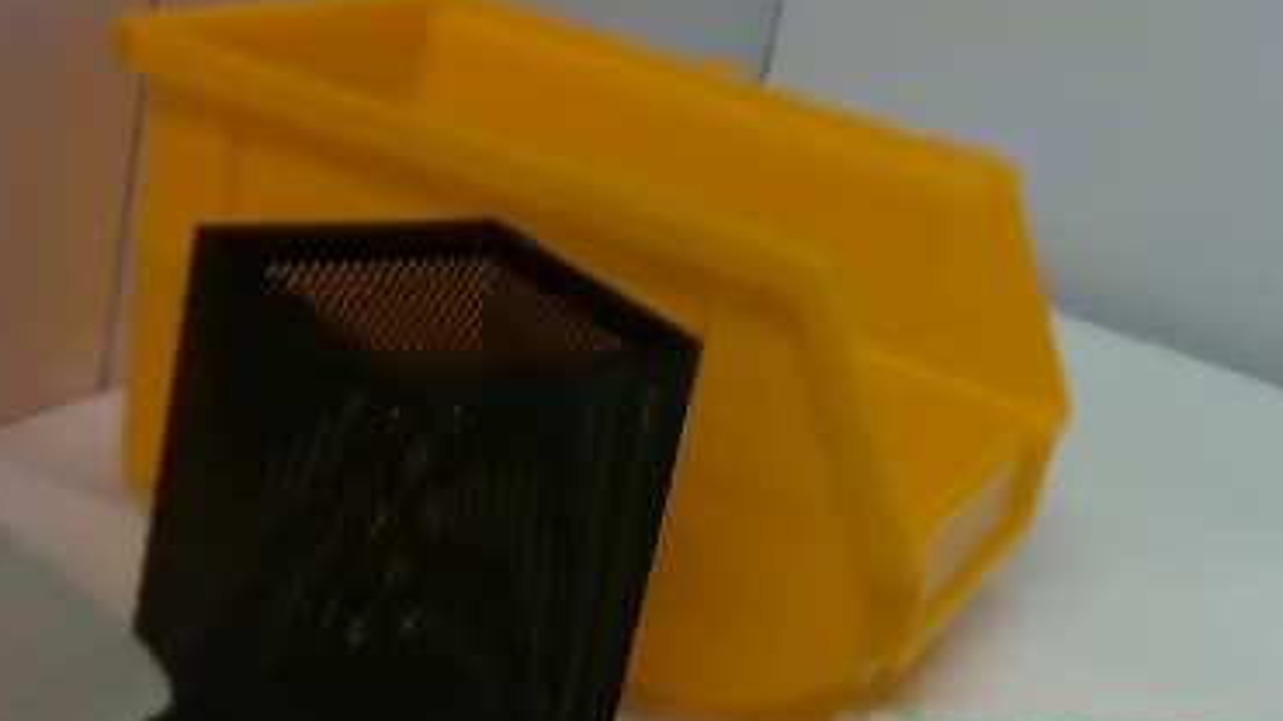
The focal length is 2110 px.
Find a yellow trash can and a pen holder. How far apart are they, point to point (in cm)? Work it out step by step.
Yellow trash can: at (844, 591), depth ≈ 46.9 cm
Pen holder: at (421, 445), depth ≈ 37.0 cm
Gap across the image ≈ 8.0 cm
Depth gap = 46.9 - 37.0 = 9.9 cm
Straight-line distance = √(gap across the image² + depth gap²) = √(8.0² + 9.9²) = 12.7 cm
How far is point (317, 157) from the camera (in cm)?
48.3
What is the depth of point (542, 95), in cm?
60.1
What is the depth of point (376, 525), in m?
0.372
